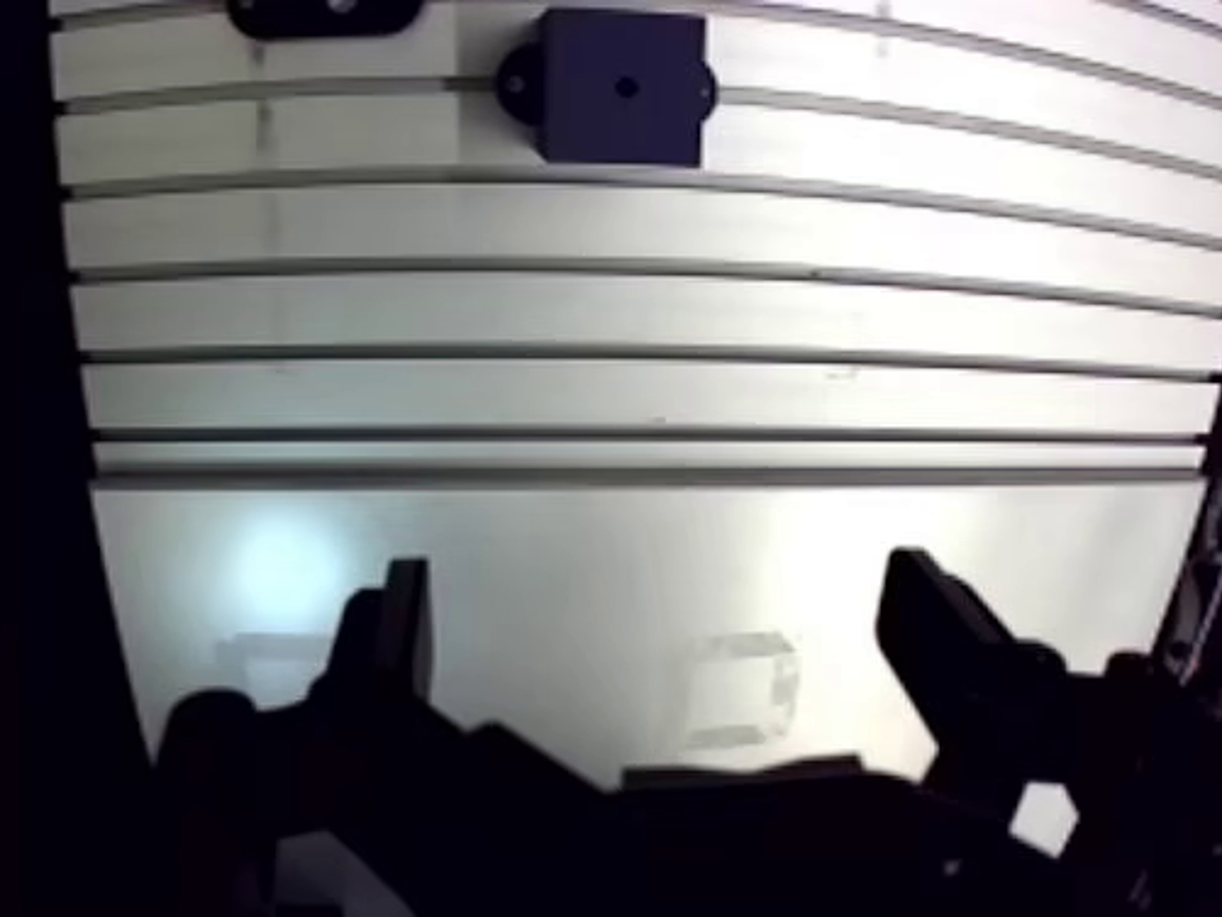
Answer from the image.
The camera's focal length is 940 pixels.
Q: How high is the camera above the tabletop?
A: 0.512 meters
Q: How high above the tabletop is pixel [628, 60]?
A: 0.072 meters
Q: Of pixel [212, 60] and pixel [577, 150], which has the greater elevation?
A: Pixel [577, 150]
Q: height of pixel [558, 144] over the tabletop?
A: 0.072 meters
